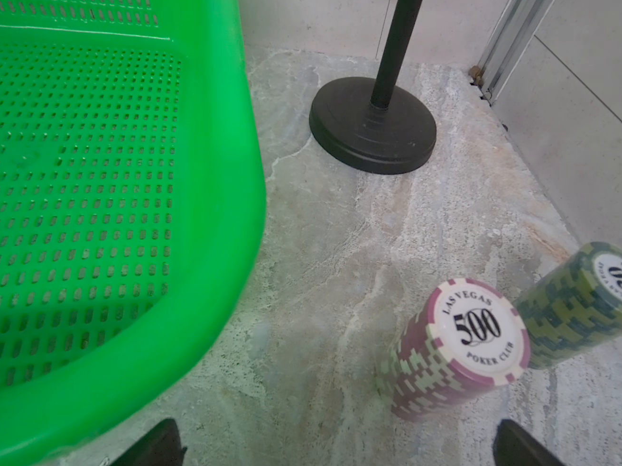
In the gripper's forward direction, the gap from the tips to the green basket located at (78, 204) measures 11.9 cm.
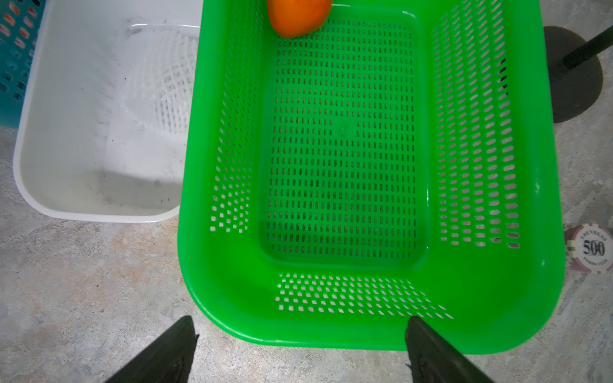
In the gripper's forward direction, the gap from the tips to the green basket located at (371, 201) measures 15.8 cm.
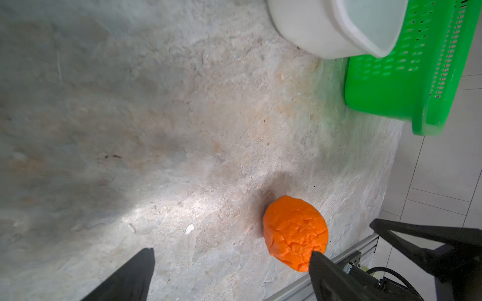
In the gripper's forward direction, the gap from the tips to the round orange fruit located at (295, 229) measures 5.8 cm.
